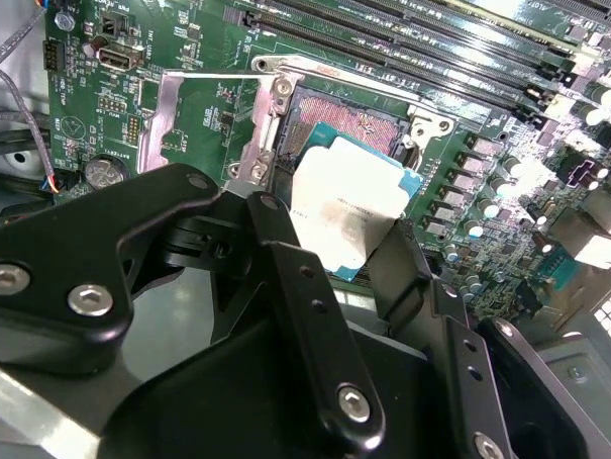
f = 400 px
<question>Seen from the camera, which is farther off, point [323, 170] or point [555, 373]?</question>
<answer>point [555, 373]</answer>
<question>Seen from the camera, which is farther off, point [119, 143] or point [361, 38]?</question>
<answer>point [119, 143]</answer>
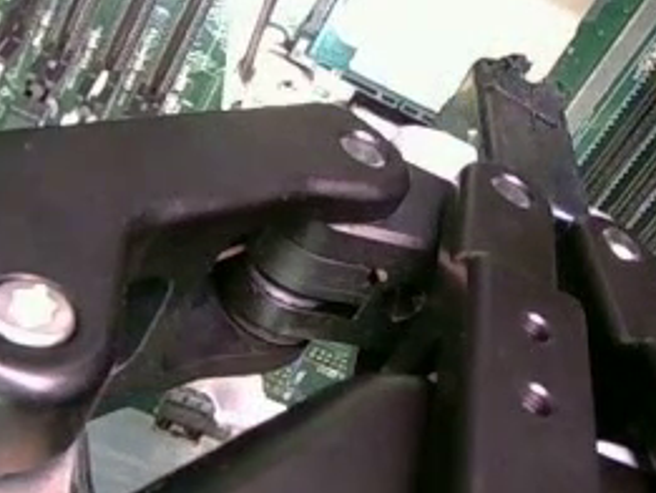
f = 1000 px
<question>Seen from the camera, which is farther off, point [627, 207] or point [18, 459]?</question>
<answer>point [627, 207]</answer>
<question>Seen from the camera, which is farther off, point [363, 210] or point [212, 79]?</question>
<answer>point [212, 79]</answer>
